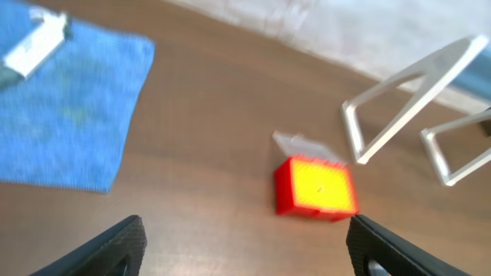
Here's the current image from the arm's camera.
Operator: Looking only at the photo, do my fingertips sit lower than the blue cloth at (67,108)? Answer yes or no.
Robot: yes
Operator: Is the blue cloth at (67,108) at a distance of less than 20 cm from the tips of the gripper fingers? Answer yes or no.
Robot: no
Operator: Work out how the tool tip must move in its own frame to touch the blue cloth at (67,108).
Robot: left 27.0 cm, down 4.7 cm, forward 25.5 cm
